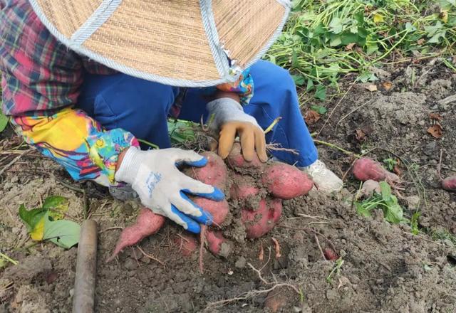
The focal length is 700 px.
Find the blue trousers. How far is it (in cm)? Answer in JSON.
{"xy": [159, 99], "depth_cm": 145.7}
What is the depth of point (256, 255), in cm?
138.7
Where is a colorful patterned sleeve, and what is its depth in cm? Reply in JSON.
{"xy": [76, 144], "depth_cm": 130.1}
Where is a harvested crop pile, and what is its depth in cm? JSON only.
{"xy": [238, 204], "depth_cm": 135.5}
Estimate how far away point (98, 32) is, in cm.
105.8
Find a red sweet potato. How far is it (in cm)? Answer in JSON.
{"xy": [138, 230], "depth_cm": 128.4}
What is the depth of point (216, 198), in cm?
127.3
